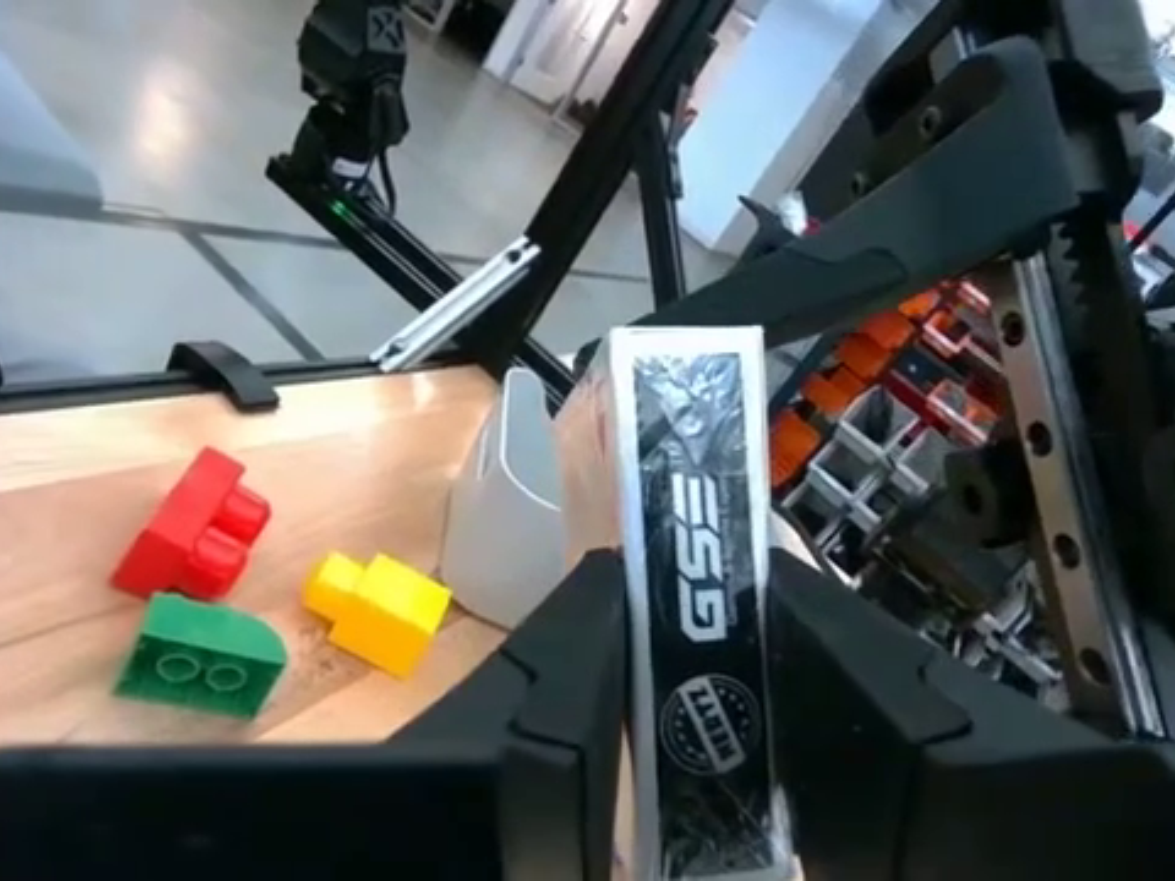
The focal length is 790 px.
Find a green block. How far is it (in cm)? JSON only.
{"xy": [209, 657], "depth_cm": 27.1}
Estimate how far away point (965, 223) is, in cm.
12.0
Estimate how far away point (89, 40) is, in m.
3.169
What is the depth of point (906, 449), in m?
2.076
